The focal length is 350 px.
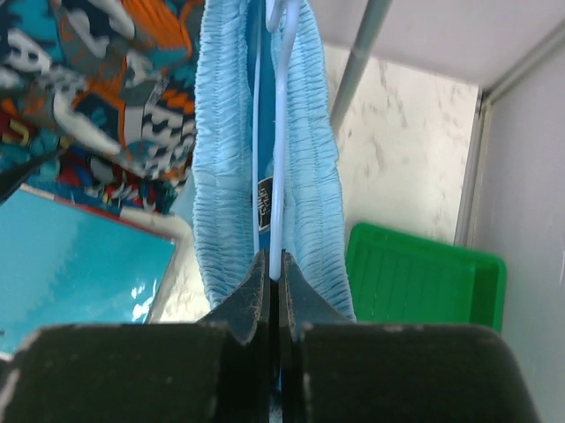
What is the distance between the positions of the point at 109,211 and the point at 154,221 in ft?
0.244

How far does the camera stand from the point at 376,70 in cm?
68.1

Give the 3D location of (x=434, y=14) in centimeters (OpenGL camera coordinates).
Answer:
(25.8, 33.3, -57.2)

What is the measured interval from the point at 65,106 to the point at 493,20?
635 millimetres

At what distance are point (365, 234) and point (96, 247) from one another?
42.9 centimetres

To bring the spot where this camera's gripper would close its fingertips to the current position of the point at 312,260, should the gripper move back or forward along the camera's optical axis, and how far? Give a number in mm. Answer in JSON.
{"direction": "forward", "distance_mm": 43}

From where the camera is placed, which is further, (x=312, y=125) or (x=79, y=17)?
(x=79, y=17)

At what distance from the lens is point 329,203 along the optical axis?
0.205 metres

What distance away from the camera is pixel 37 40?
0.968 feet

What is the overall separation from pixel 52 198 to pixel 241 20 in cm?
50.1

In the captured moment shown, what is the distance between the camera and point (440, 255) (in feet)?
1.884

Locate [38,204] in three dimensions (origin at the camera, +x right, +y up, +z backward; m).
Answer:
(-0.395, 0.014, -0.557)

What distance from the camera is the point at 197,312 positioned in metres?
0.559

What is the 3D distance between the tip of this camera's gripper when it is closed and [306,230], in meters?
0.055

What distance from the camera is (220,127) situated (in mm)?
205

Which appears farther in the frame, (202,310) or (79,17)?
(202,310)

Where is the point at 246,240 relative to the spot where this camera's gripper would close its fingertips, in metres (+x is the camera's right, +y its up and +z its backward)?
(-0.017, 0.005, -0.048)

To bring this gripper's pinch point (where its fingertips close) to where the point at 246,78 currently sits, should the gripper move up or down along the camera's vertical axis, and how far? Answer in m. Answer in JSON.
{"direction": "up", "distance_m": 0.103}

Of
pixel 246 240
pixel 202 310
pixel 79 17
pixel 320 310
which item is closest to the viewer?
pixel 320 310

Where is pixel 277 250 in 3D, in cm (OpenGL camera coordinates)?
(-0.1, -1.5, -13.7)

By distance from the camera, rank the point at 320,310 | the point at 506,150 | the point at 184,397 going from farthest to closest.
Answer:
the point at 506,150 → the point at 320,310 → the point at 184,397

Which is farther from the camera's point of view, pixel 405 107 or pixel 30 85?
pixel 405 107

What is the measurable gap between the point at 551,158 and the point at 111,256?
68.3 centimetres

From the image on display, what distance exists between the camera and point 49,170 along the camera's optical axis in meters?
0.418

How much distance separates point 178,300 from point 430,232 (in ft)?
1.462

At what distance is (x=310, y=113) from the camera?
0.214m

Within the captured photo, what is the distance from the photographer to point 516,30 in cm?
55.9
